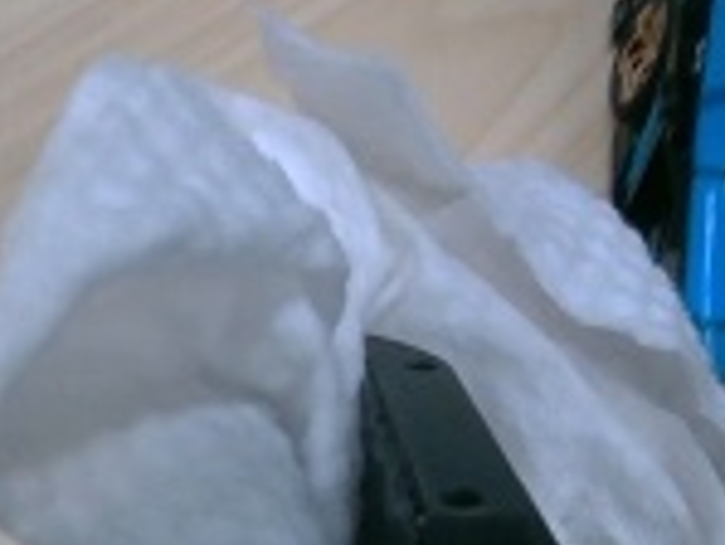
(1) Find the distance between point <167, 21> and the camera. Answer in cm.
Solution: 18.5 centimeters
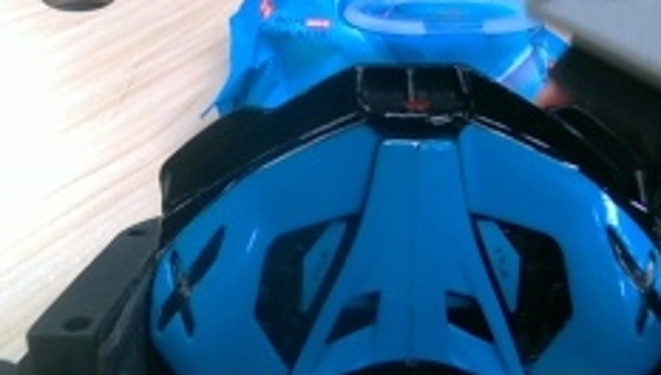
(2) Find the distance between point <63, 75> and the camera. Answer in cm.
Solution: 36.0 centimeters
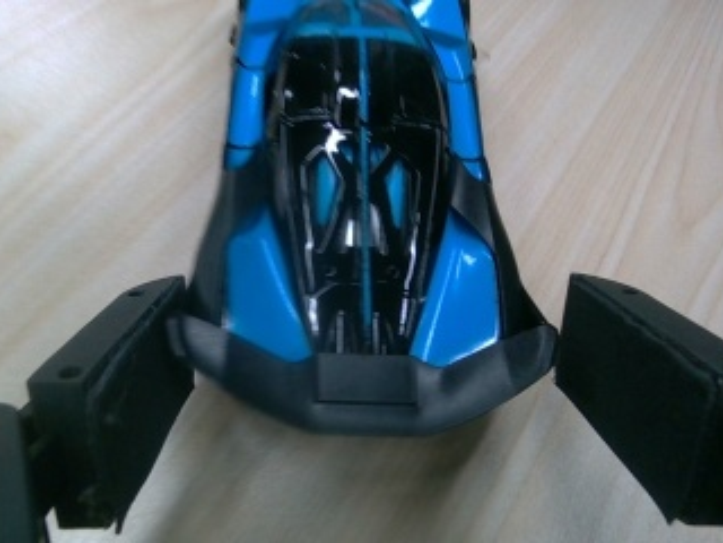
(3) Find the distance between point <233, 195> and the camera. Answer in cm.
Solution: 10.2 centimeters
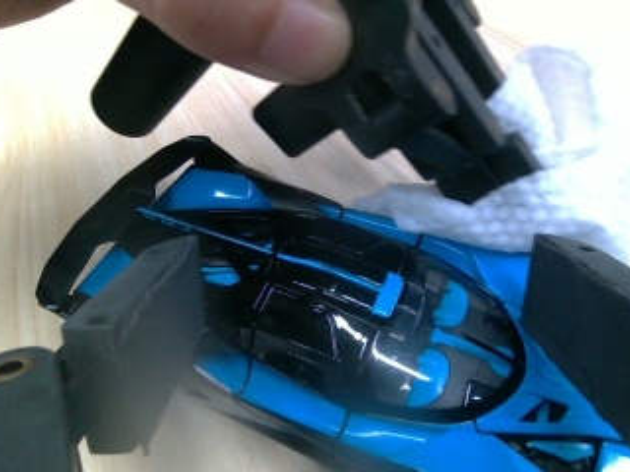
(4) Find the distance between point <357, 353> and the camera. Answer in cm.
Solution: 9.2 centimeters
